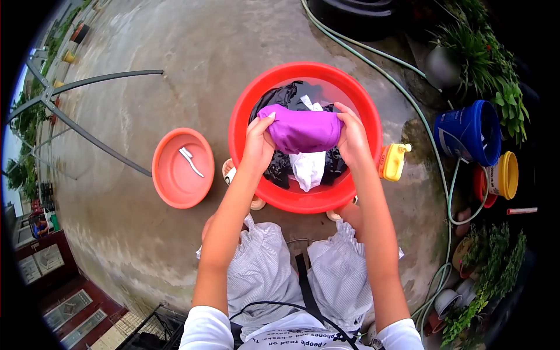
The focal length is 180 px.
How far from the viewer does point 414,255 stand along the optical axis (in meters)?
0.733

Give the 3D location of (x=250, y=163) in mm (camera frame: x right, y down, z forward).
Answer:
(-45, -17, 310)

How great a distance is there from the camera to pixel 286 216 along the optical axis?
2.726 ft

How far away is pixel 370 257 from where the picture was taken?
27.9 centimetres

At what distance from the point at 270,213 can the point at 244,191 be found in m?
0.545

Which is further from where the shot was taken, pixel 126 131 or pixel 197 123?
pixel 126 131

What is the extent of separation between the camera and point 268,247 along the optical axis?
1.519 ft

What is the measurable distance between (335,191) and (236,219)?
493 millimetres

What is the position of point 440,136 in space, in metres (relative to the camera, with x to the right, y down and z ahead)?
(0.883, -0.197, 0.643)

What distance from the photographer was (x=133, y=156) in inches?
38.90

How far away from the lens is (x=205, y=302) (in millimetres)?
224

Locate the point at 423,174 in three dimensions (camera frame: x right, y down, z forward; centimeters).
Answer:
(80.8, 1.0, 74.5)

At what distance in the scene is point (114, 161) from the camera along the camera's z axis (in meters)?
1.064

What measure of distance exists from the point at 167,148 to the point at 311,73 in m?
0.758

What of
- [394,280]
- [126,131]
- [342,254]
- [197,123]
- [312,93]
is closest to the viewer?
[394,280]

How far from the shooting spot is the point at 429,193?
733 millimetres

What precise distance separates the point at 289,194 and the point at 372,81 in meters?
0.714

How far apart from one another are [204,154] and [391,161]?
84.6cm

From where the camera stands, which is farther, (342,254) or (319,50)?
(319,50)

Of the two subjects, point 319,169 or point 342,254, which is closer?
point 342,254

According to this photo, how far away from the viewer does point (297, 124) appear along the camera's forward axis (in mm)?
306

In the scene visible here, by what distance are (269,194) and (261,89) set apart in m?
0.436

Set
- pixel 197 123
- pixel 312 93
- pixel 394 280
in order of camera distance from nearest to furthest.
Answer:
pixel 394 280 → pixel 312 93 → pixel 197 123
